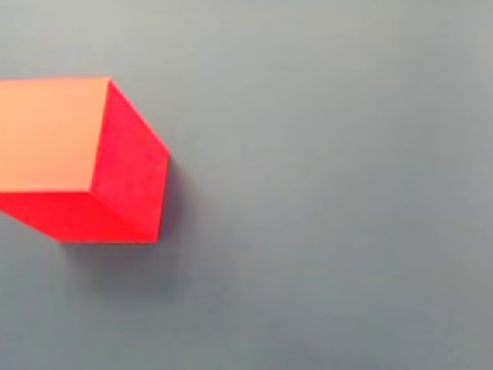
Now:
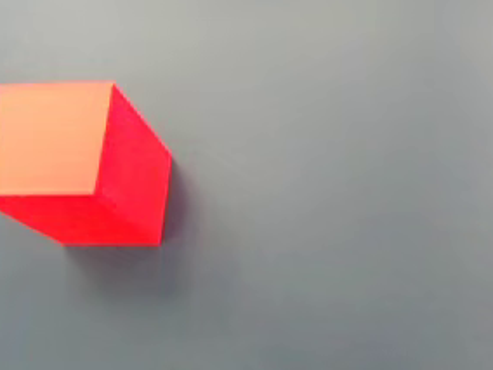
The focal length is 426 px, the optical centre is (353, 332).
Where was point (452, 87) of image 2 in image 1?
[451, 84]
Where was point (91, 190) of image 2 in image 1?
[87, 187]
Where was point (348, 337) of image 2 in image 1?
[346, 336]
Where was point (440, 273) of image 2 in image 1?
[438, 271]
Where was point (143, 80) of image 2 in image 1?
[140, 76]
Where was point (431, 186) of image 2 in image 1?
[430, 184]
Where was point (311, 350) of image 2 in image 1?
[309, 348]
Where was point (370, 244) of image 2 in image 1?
[369, 242]
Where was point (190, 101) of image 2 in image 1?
[187, 97]
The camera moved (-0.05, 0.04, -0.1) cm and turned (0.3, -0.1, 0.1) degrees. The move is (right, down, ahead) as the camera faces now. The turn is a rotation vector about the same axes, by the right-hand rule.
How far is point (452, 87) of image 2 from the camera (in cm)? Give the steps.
Match in image 1: (451, 84)
Lens distortion: small
Corrected for the turn = (451, 84) rotated by (-0.3, 0.1, -0.1) degrees = (451, 87)
Disparity in x = 451 - 452 = -1 px, too small to triangulate
Depth ≈ 17.2 cm
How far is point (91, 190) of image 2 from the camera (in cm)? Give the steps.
Match in image 1: (87, 187)
Lens distortion: small
Corrected for the turn = (87, 187) rotated by (-0.3, 0.1, -0.1) degrees = (88, 190)
Disparity in x = 88 - 91 = -3 px, too small to triangulate
Depth ≈ 13.0 cm
